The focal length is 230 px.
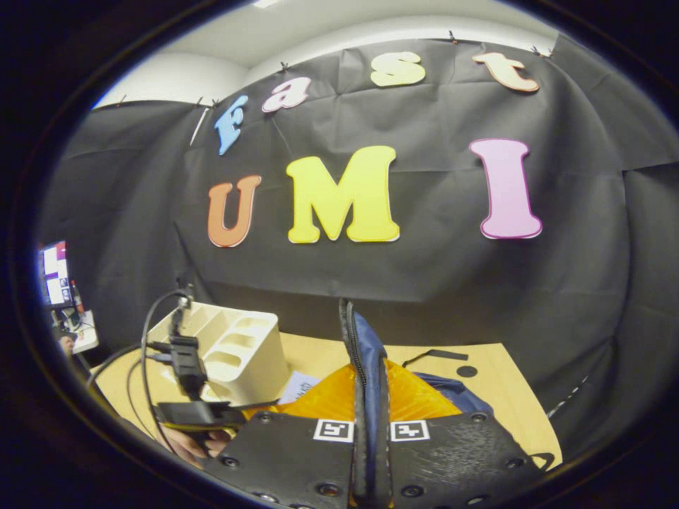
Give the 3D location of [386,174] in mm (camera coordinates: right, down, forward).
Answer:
(121, -248, 589)

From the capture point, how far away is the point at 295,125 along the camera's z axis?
2.330ft

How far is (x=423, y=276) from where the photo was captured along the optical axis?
562mm

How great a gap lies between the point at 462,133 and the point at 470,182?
17.4 centimetres

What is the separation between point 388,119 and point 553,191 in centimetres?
52.3

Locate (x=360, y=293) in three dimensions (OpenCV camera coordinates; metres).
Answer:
(0.057, 0.119, 0.632)

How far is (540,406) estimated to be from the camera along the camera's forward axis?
0.752 ft

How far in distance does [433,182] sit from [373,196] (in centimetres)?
16.5

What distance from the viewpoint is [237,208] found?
796 mm

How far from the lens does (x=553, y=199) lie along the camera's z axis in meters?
0.388

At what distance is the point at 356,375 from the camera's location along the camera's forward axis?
0.110 m

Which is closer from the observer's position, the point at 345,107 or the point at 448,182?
the point at 448,182

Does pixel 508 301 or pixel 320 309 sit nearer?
pixel 508 301

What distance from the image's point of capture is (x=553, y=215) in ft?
1.295

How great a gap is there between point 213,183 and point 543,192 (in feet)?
3.637

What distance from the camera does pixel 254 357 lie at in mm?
359

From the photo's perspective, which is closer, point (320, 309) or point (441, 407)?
point (441, 407)
